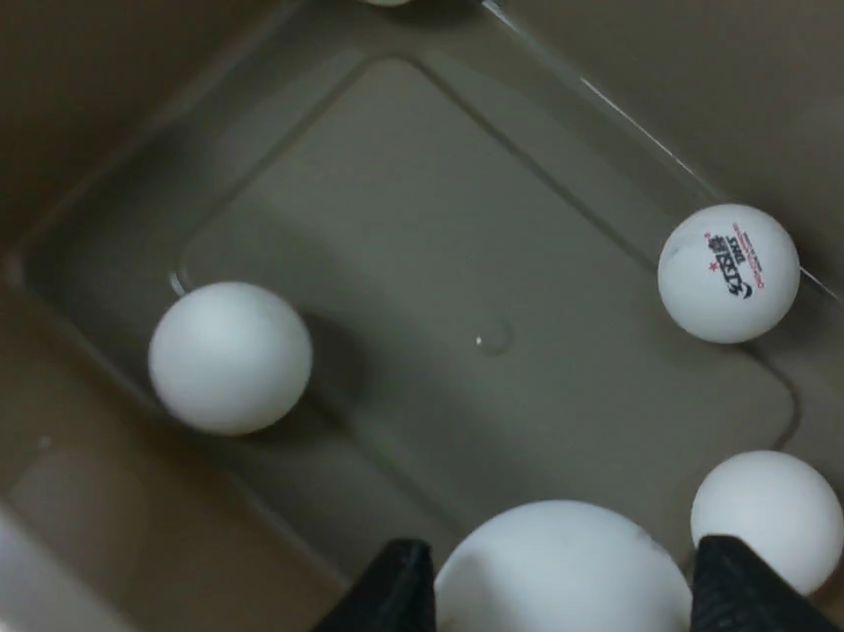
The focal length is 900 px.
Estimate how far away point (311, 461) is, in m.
0.257
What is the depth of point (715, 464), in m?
0.272
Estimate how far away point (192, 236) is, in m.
0.266
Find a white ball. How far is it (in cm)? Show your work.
Pixel: (233, 354)
Edge pixels: (149, 359), (312, 359)
Size in pixels = 312 - 149 = 163 px
Real size: about 4.1 cm
Depth = focal length * real size / size in pixels = 900 * 4.1 / 163 = 22.6 cm
